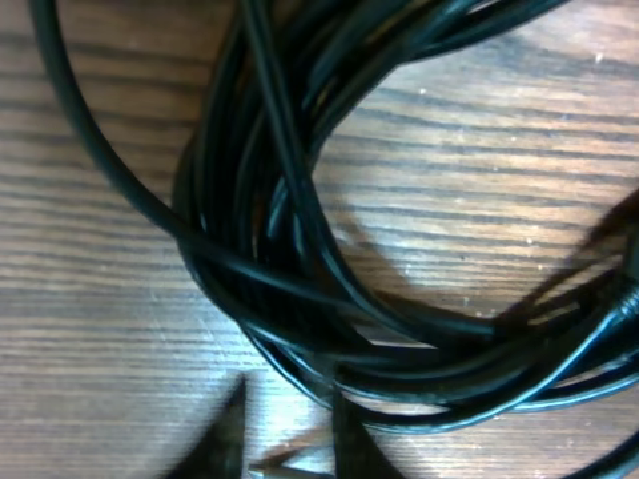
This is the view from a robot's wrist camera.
**If you measured from the camera, how much farther would the surface at (519, 421) be than the surface at (325, 229)?**
5.7 centimetres.

**Compute the depth of the surface at (266, 253) in camera coordinates.**
9.3 centimetres.

**What's the 3D distance the surface at (519, 421) to the surface at (175, 272)?**
12.2 centimetres.

**I'd like the distance from the camera to the surface at (175, 272).**
10.5 centimetres.

**Between the surface at (266, 253) and the surface at (108, 229), what's the distance?**
3.8 centimetres.

**Please give distance of the surface at (633, 370) from the surface at (325, 229).**
8.8 centimetres.

